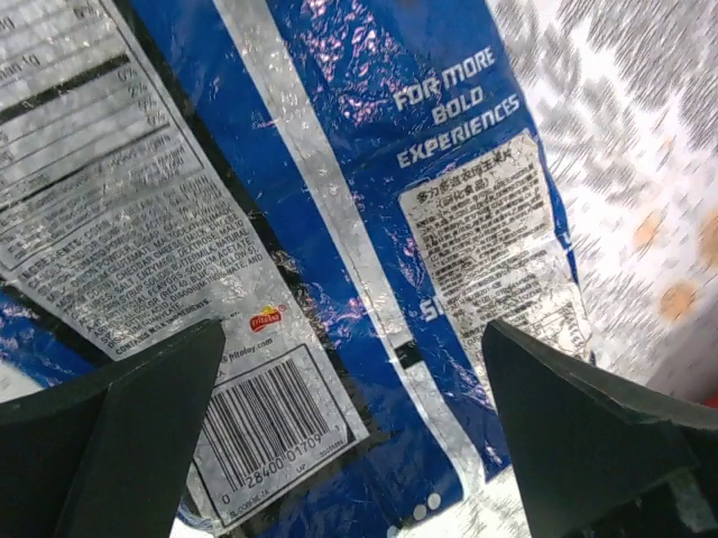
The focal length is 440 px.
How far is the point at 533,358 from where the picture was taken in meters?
0.109

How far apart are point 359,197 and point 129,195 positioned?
0.234ft

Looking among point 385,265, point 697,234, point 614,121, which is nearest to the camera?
point 385,265

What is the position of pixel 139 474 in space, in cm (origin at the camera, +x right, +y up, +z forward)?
(-4.8, -4.5, 9.5)

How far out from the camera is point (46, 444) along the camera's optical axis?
67 mm

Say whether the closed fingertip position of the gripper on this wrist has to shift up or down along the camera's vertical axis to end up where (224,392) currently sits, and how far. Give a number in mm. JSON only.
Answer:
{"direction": "down", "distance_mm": 23}

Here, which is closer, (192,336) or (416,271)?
(192,336)

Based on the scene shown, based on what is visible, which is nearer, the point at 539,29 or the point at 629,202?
the point at 539,29

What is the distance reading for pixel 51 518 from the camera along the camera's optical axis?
0.070 metres

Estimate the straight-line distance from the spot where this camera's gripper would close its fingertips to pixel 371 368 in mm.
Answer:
23

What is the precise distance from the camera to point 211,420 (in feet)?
0.480

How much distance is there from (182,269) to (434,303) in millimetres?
89

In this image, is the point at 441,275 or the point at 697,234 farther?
the point at 697,234

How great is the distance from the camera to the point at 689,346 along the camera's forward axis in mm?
222

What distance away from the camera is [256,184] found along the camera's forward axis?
13.9cm

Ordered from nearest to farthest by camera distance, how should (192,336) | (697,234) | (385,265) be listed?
(192,336), (385,265), (697,234)

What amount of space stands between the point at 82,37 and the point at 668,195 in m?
0.232

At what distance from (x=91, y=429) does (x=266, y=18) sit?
0.385 ft

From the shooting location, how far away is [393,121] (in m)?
0.144

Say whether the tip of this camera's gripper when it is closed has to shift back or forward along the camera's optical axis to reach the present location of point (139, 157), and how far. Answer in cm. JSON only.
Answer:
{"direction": "back", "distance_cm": 2.1}

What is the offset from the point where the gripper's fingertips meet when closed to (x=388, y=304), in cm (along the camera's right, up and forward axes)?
(1.5, 0.7, 1.0)

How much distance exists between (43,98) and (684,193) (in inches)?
9.86

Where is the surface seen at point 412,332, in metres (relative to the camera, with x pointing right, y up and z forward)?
(0.020, -0.023, 0.164)

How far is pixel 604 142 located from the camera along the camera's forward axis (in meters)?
0.180

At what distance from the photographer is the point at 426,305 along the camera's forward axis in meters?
0.164

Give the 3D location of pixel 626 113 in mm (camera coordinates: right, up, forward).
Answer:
(112, 66, 180)
